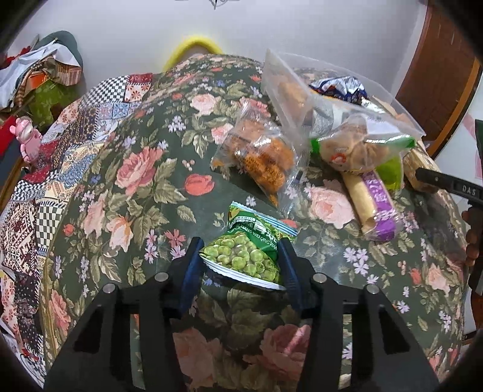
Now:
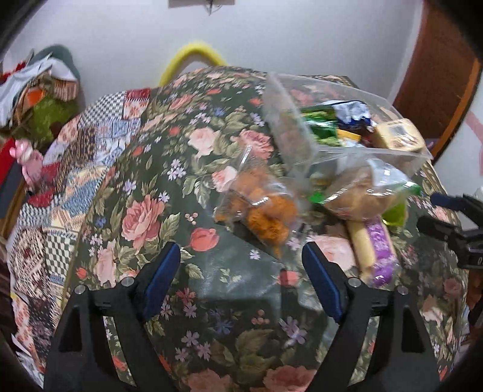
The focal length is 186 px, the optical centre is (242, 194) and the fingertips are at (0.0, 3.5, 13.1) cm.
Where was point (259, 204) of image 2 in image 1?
[257, 144]
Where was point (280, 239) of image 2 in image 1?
[277, 184]
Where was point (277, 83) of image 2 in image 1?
[275, 55]
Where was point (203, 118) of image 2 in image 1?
[205, 87]
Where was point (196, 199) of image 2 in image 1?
[194, 149]
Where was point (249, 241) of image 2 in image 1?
[246, 189]
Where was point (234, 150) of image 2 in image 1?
[233, 111]
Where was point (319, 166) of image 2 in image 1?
[315, 115]
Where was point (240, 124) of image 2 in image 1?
[240, 92]
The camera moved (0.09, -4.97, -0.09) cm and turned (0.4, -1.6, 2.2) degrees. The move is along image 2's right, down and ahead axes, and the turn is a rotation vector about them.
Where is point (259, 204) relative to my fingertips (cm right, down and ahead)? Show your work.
In image 1: (257, 144)
Lens distortion: small
With the camera's turn undone = (257, 144) rotated by (-0.4, 1.6, -2.2) degrees = (260, 145)
Shift in y = 145 - 204 = -59 px
Pixels from centre = 145 - 194 = -49 px
Depth = (focal length * move down - pixels from centre * move ahead) / shift = (186 * (-4.97) - (-49) * (-0.09)) / (-59) = (-924.42 - 4.41) / (-59) = -928.83 / (-59) = 15.7 cm
Right of the camera = (x - centre x) * depth / focal length = (259 - 242) * 15.7 / 186 = 1.4 cm
Down from the camera = (y - centre y) * depth / focal length = (204 - 194) * 15.7 / 186 = 0.8 cm
Offset = (right, down, depth) - fingertips = (1.4, 0.8, 15.7) - (0.0, 3.5, 13.1) = (1.4, -2.7, 2.6) cm
Between the fingers? no
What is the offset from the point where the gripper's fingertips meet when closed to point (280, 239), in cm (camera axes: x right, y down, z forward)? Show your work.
In image 1: (277, 184)
Lens distortion: small
With the camera's turn undone = (277, 184) rotated by (-0.4, 1.6, -2.2) degrees = (282, 184)
Shift in y = 184 - 239 = -55 px
Pixels from centre = 184 - 194 = -10 px
Depth = (focal length * move down - pixels from centre * move ahead) / shift = (186 * (-4.97) - (-10) * (-0.09)) / (-55) = (-924.42 - 0.9) / (-55) = -925.32 / (-55) = 16.8 cm
Right of the camera ~ 3.6 cm
Down from the camera ~ 4.2 cm
Offset = (right, down, depth) - fingertips = (3.6, 4.2, 16.8) - (0.0, 3.5, 13.1) = (3.6, 0.7, 3.7) cm
Between the fingers? no
